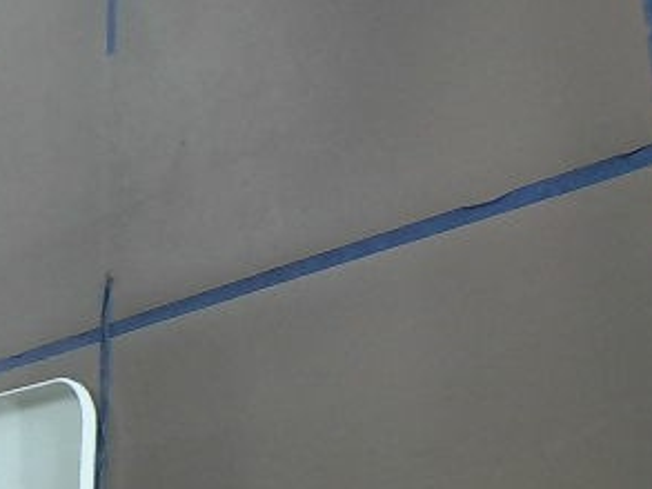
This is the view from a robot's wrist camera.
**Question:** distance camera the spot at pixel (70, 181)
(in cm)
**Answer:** About 76.2 cm

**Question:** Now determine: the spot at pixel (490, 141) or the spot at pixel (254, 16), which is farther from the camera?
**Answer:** The spot at pixel (254, 16)

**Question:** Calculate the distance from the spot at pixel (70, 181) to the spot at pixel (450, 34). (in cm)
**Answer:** About 33.6 cm

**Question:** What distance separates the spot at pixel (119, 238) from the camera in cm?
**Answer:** About 70.7 cm

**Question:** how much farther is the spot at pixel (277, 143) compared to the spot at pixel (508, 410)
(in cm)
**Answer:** About 15.0 cm

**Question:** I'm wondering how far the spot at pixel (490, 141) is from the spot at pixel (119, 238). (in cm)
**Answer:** About 29.7 cm

